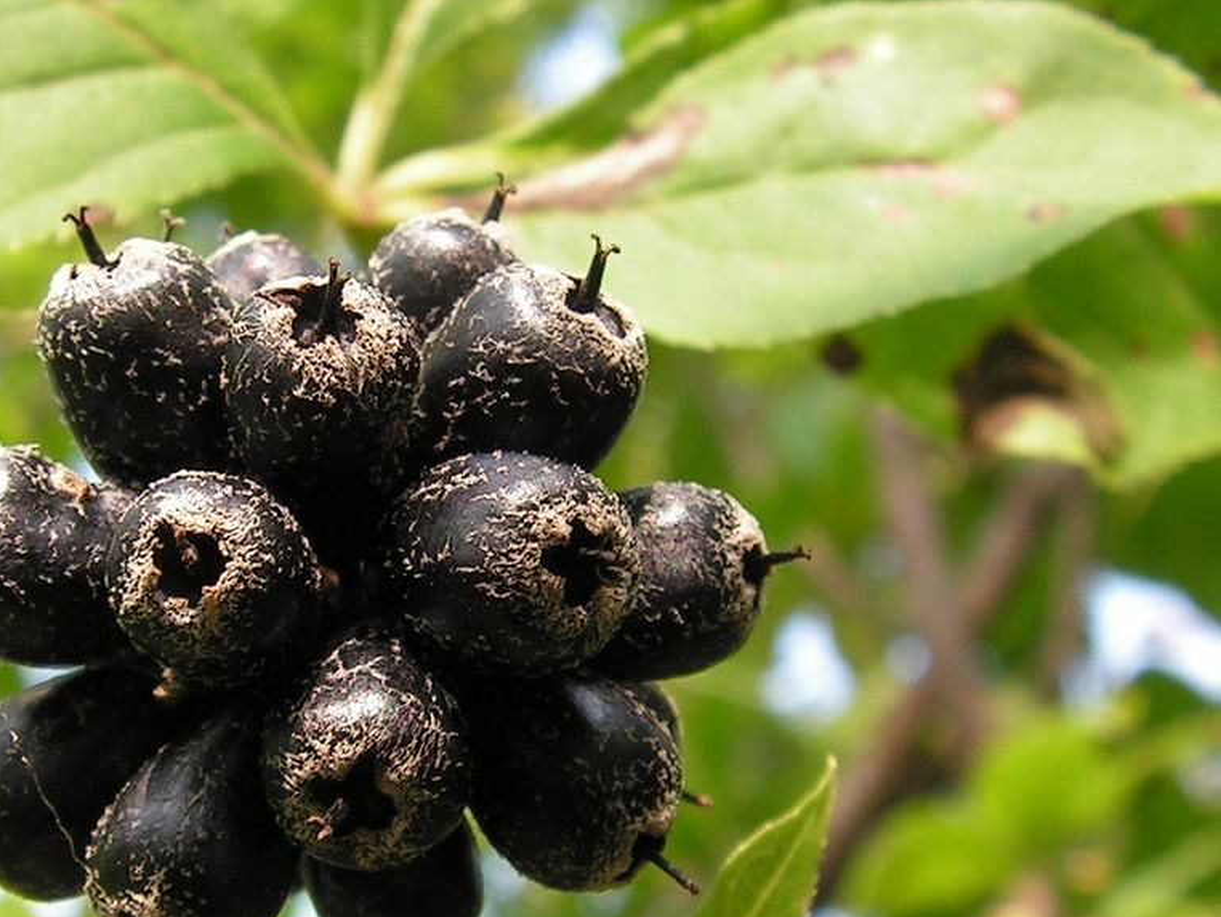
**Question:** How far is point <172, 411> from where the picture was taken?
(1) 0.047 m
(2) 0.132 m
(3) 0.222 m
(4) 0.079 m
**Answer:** (2)

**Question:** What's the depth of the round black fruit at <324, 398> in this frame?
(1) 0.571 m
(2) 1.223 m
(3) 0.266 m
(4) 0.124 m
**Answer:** (4)

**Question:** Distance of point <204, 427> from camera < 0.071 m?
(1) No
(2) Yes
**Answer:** (1)

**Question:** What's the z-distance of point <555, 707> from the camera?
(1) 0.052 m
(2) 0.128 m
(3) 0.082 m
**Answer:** (2)

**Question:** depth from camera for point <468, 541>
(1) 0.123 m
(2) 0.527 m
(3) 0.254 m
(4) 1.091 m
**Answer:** (1)

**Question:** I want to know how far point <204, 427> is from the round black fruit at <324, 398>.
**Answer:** 0.011 m

